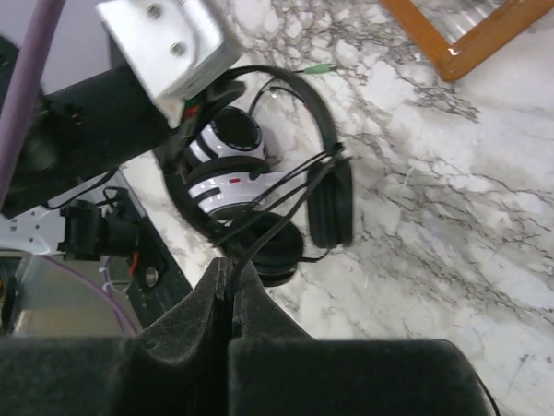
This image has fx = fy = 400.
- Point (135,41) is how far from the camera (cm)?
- Around 17.8 cm.
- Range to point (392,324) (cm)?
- Around 39.0 cm.
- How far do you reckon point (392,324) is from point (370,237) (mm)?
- Around 87 mm.
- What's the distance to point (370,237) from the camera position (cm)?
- Around 41.5 cm.
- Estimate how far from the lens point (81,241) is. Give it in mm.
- Around 549 mm.
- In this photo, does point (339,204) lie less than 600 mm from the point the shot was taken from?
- Yes.
